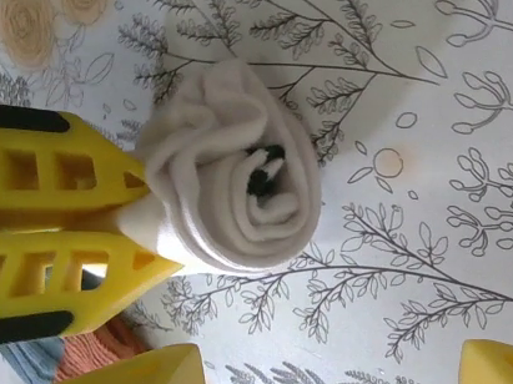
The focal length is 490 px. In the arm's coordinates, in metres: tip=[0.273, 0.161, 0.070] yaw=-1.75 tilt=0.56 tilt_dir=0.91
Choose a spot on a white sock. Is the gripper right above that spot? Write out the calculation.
White sock: at (236, 180)
Spot straight below the gripper: (427, 264)
Gap right in the picture ~ -0.039 m
Gap up in the picture ~ 0.029 m
Picture right, in the arm's axes = (cos(yaw), sin(yaw)) = (cos(-1.75), sin(-1.75)) = (-0.178, -0.984)
Picture up, in the arm's axes = (-sin(yaw), cos(yaw)) = (0.984, -0.178)
Move = gap right * picture right + gap up * picture up = -0.039 * (-0.178, -0.984) + 0.029 * (0.984, -0.178) = (0.035, 0.033) m
Target = tip + move = (0.273, 0.161) + (0.035, 0.033) = (0.308, 0.194) m
Length of the move = sqrt(0.035**2 + 0.033**2) = 0.048 m
Lined up (within 0.02 m)? 0.048 >= 0.02, so no
